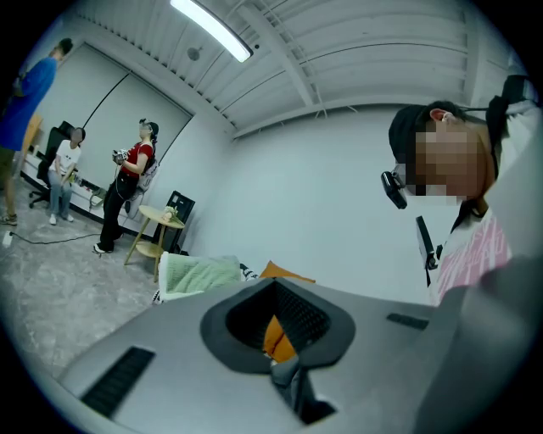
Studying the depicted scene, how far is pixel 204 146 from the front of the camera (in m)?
1.915

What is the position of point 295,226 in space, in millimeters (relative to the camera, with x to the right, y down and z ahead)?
(203, 92, 1064)

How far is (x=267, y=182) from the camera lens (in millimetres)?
1426

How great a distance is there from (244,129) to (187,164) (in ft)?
3.675

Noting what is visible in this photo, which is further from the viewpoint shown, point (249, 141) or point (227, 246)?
point (249, 141)

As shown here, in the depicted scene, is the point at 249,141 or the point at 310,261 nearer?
the point at 310,261

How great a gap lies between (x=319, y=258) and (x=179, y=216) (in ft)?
6.120

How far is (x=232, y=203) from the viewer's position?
1660 mm

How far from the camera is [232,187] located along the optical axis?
1.797 meters

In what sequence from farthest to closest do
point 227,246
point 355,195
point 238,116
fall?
point 238,116, point 227,246, point 355,195

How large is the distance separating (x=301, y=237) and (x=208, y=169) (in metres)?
1.980

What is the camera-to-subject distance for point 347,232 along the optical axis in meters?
0.820

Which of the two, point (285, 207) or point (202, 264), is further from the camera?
point (285, 207)

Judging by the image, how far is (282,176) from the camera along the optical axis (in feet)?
4.358

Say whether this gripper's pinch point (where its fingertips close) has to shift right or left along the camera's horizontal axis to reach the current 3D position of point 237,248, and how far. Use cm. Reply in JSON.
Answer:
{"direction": "left", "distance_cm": 37.9}

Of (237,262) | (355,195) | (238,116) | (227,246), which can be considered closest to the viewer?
(355,195)

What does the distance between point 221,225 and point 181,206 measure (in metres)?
0.708

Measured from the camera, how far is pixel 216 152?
6.815 ft

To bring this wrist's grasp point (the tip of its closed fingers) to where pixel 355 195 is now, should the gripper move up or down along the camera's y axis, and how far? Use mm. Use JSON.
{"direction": "up", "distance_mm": 207}

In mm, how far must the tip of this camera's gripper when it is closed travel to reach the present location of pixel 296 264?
920

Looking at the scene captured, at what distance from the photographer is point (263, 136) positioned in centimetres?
185.6

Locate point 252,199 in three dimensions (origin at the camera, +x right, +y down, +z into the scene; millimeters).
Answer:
(-220, -187, 1468)

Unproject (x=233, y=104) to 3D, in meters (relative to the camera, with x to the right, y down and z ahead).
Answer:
(-0.581, -1.720, 1.579)

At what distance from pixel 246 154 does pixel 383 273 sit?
7.046 feet

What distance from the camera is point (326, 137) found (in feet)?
3.880

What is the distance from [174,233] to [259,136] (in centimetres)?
200.5

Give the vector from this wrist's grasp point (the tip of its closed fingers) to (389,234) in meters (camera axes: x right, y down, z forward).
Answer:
(0.748, 0.066, 0.538)
